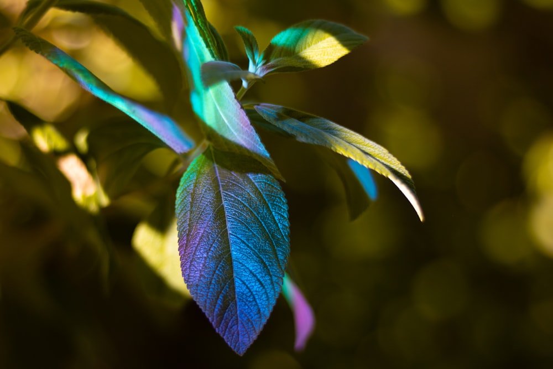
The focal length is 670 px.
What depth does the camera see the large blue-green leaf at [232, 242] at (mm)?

205 mm.

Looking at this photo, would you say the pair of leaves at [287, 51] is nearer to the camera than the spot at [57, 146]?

Yes.

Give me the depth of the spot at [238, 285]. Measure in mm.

202 mm.

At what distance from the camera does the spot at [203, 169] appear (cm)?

21.5 cm.

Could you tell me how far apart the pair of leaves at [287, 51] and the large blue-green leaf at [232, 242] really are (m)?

0.066 m.

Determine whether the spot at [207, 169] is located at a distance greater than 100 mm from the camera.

Yes.

